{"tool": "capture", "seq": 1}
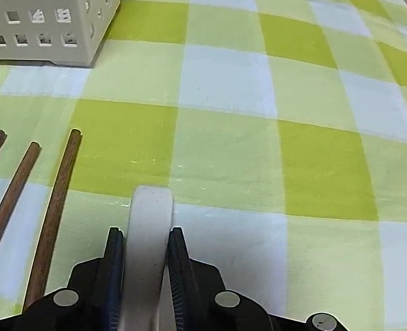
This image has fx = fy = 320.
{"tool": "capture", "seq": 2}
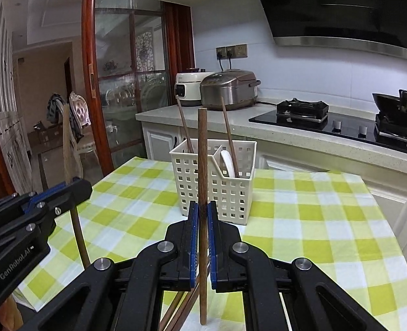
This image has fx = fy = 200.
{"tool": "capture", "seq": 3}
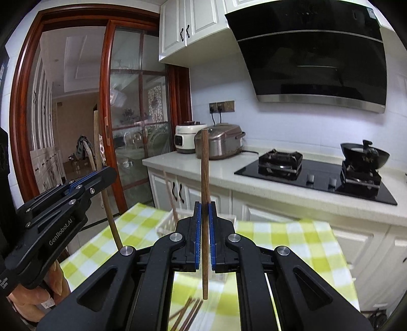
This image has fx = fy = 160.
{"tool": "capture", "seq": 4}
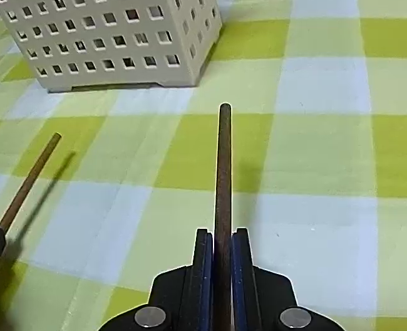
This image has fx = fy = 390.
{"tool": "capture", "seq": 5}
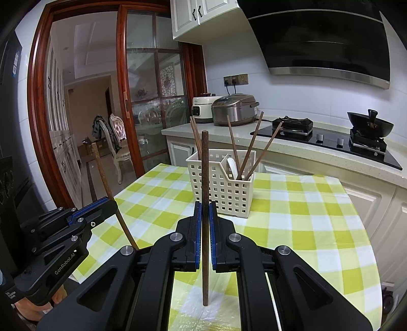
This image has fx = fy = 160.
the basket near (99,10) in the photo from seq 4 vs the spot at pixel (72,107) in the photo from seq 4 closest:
The basket near (99,10) in the photo from seq 4
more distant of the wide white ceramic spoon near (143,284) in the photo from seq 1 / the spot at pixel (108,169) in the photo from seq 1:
The spot at pixel (108,169) in the photo from seq 1
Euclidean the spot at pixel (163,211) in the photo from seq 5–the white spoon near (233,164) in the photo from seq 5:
9.1 inches
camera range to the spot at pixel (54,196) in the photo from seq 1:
5.2 inches
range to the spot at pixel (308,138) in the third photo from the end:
34.1 inches
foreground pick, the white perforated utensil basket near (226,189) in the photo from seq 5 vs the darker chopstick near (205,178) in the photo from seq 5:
The darker chopstick
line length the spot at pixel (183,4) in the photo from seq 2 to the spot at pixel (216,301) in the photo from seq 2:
68.8 inches
